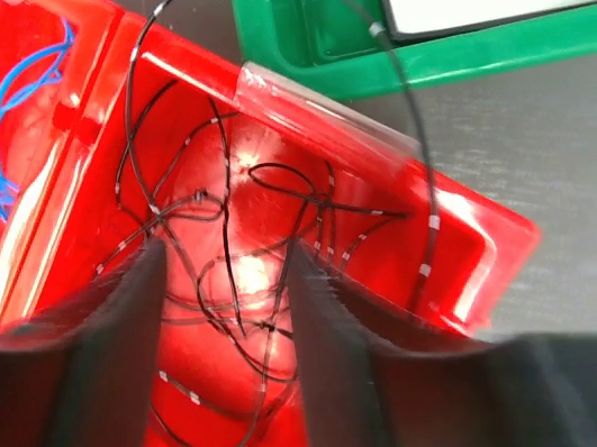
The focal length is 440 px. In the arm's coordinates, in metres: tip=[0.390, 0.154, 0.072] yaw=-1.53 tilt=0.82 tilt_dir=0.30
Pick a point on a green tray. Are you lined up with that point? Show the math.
Green tray: pixel (283, 25)
Spot straight below the gripper: (256, 221)
Offset right in the image ≈ 0.020 m
Offset up in the image ≈ 0.069 m
Image right, in the arm's axes = (cos(yaw), sin(yaw)) = (cos(-1.53), sin(-1.53)) = (0.041, -0.999)
Image up, in the arm's axes = (-sin(yaw), cos(yaw)) = (0.999, 0.041)
Move = offset right · image right + offset up · image up = 0.020 · (0.041, -0.999) + 0.069 · (0.999, 0.041) = (0.070, -0.017) m
New position = tip + move = (0.390, 0.154) + (0.070, -0.017) = (0.460, 0.137) m
Distance to move = √(0.070² + (-0.017)²) = 0.072 m
Lined up (within 0.02 m)? 0.072 ≥ 0.02, so no
